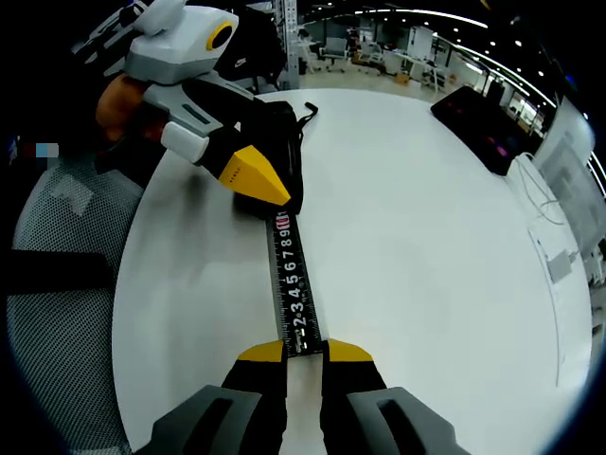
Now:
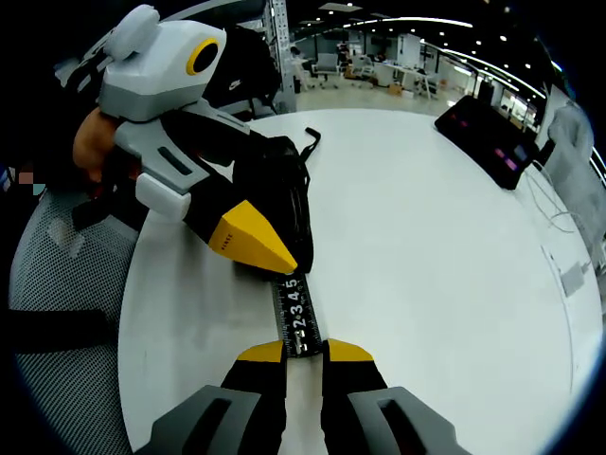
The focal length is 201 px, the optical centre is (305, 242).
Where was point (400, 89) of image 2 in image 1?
[407, 78]
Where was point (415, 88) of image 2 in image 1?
[423, 79]
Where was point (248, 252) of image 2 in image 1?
[251, 185]
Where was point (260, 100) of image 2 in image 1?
[265, 78]
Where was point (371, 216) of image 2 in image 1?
[359, 178]
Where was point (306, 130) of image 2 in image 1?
[305, 104]
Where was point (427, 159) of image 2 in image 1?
[419, 138]
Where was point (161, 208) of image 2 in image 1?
[183, 149]
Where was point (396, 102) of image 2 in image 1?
[402, 91]
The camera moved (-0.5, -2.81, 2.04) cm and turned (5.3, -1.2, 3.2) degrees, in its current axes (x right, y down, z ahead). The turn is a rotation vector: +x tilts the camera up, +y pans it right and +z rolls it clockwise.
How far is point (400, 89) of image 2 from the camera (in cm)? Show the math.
Match in image 1: (407, 78)
Lens distortion: too large to triangulate
Depth ~ 252.4 cm
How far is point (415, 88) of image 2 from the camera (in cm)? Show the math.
Match in image 1: (423, 79)
Lens distortion: too large to triangulate
Depth ~ 261.9 cm
